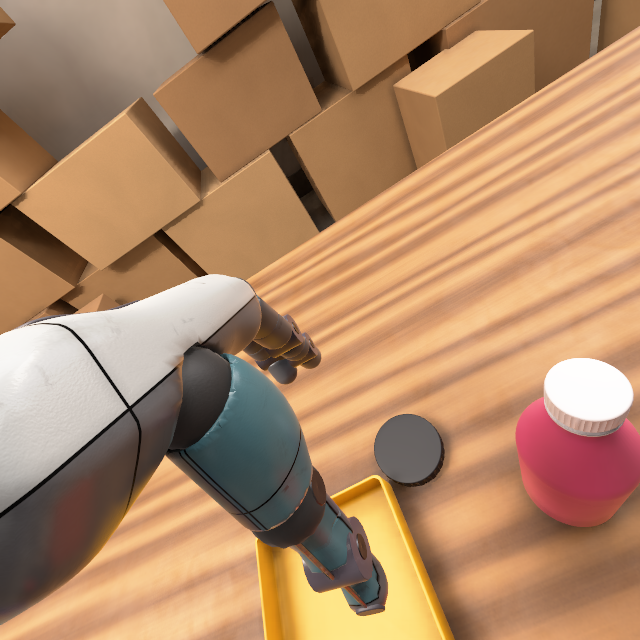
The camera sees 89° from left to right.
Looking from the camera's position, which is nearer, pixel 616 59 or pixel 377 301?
pixel 377 301

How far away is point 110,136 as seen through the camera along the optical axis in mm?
1399

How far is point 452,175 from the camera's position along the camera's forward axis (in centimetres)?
55.5

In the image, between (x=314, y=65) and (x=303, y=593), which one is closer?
(x=303, y=593)

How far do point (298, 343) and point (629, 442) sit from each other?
0.586 feet

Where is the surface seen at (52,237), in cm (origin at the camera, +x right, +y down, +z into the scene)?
(-153.2, -47.2, 185.9)

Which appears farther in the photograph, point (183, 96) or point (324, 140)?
point (324, 140)

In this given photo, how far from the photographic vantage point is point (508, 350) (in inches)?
13.25

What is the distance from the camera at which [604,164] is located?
418 millimetres

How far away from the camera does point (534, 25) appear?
1.54m

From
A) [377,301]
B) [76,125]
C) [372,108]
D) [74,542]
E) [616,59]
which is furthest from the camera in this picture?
[76,125]

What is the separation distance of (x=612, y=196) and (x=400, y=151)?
1.63 meters

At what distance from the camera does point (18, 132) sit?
5.333 feet

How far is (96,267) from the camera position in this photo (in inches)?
73.11

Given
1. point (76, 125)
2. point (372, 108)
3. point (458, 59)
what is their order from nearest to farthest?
point (458, 59) → point (372, 108) → point (76, 125)

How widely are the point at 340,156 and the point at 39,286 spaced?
1.77 meters

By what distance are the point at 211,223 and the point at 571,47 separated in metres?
2.06

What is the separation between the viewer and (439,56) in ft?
4.96

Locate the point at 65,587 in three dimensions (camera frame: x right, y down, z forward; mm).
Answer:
(-334, 351, 426)

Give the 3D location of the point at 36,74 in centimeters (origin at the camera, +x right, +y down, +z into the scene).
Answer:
(-152.5, -132.0, 174.6)

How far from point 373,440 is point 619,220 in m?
0.37

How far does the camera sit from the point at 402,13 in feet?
4.58

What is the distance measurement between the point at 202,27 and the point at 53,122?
4.182 feet
